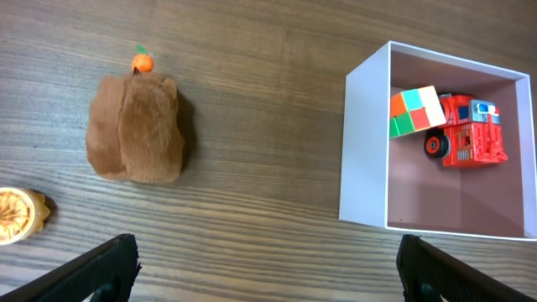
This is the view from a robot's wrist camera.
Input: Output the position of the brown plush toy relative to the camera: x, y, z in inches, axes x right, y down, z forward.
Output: (-4.2, -0.3, 8.6)
